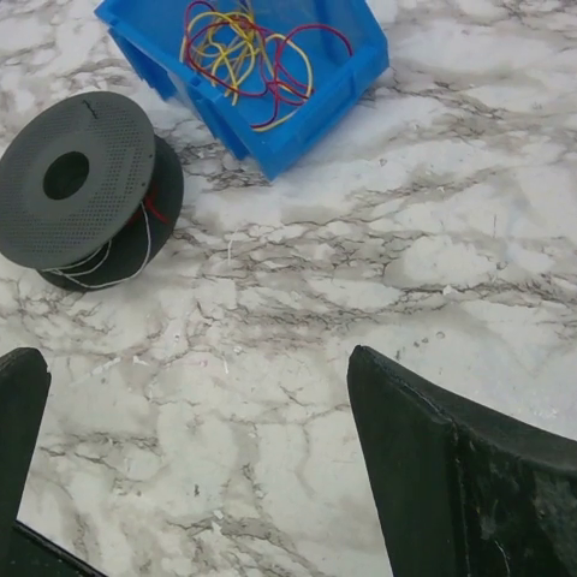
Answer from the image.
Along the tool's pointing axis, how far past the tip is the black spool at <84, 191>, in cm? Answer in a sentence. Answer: The forward offset of the black spool at <84, 191> from the gripper's fingertips along the approach axis is 31 centimeters.
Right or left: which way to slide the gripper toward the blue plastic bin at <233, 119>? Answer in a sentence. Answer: To line up with the blue plastic bin at <233, 119>, the gripper must shift right.
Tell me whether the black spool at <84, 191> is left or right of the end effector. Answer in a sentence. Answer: To bring the tool in line with the black spool at <84, 191>, nudge it left.
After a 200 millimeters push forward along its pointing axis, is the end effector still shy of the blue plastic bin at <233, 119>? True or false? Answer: true
